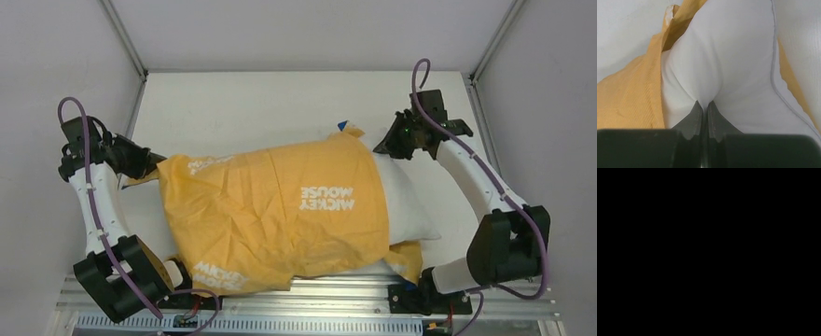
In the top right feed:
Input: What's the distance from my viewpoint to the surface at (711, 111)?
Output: approx. 109 millimetres
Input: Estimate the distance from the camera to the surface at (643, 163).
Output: approx. 28 millimetres
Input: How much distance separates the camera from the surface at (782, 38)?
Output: approx. 241 millimetres
